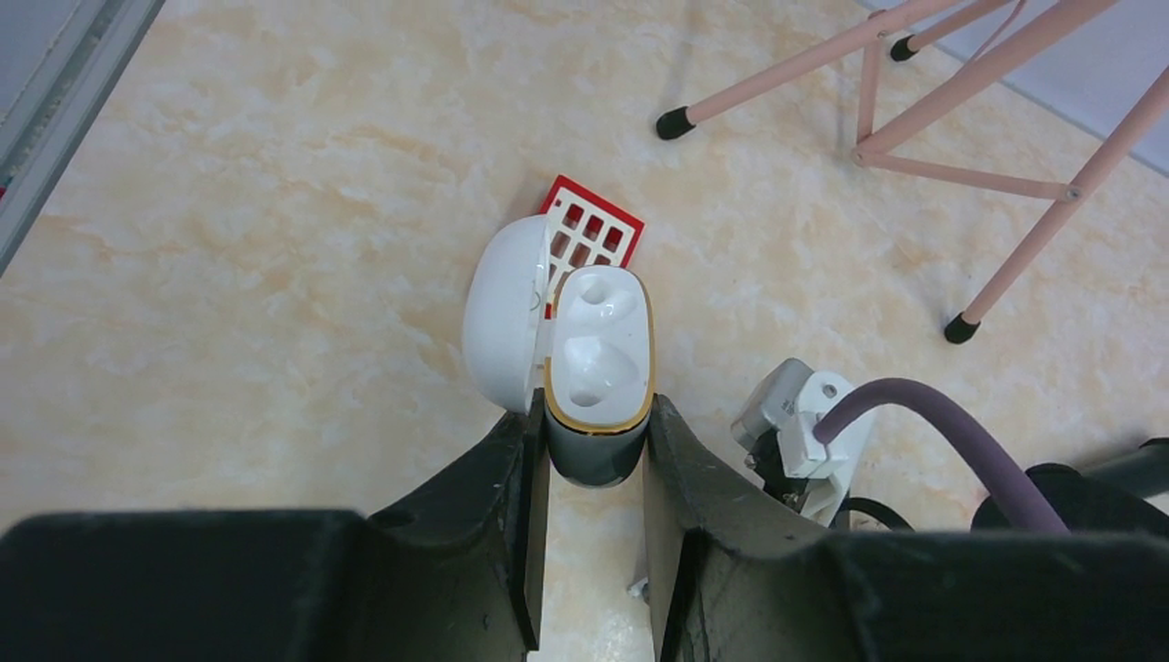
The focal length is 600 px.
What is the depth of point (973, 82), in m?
0.389
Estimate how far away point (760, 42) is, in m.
0.512
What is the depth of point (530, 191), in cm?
40.0
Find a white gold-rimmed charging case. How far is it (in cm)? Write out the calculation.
Pixel: (578, 352)
Edges: (482, 257), (645, 423)
Apparent span = √((645 - 482)² + (423 - 257)²) = 233 px
True span ≈ 4.8 cm
Depth = focal length × true span / apparent span = 600 × 4.8 / 233 = 12.4 cm
